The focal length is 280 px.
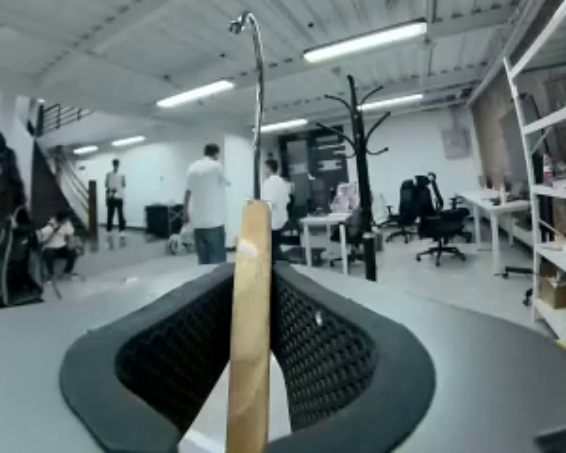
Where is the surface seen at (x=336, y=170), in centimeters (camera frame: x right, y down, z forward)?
(114.6, -113.0, 594.9)

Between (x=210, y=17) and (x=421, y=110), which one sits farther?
(x=421, y=110)

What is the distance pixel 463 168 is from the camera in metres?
5.402

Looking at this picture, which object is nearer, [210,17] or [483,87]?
[210,17]

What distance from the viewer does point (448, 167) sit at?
5.502 meters

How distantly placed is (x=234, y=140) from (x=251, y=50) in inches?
105.38

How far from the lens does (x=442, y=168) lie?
18.236 feet

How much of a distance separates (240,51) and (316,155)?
10.581ft

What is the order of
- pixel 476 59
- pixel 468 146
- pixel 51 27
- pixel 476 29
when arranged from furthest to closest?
pixel 468 146, pixel 476 59, pixel 476 29, pixel 51 27

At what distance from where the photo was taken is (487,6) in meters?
2.157

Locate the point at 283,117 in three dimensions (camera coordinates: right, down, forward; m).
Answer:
(0.049, -2.168, 5.495)

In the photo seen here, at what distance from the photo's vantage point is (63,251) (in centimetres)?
359.5

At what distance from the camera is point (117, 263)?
456.9 cm

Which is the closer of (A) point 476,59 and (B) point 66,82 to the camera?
(B) point 66,82

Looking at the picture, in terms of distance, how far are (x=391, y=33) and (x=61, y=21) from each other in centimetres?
322.1

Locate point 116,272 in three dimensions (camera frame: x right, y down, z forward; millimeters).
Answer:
(-2576, 862, 4235)

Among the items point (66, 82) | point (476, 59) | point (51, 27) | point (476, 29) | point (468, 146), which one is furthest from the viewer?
point (468, 146)

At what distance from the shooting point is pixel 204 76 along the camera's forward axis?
3.582 m

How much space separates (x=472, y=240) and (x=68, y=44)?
20.884 ft

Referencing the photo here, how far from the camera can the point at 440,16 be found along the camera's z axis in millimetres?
2387

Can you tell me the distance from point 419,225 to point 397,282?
95.4 centimetres

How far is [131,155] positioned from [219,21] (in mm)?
4212

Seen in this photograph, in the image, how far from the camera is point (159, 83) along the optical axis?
3.524m
